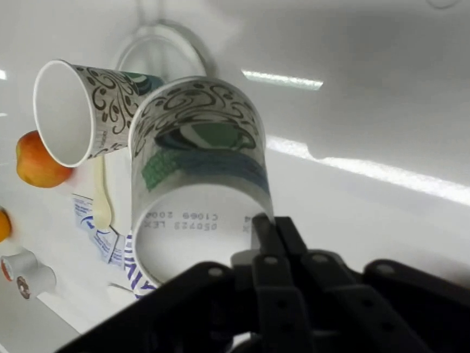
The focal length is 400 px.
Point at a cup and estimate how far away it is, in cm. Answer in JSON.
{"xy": [201, 189], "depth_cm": 16.1}
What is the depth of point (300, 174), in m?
0.338
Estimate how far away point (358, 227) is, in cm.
31.9
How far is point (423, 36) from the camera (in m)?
0.257
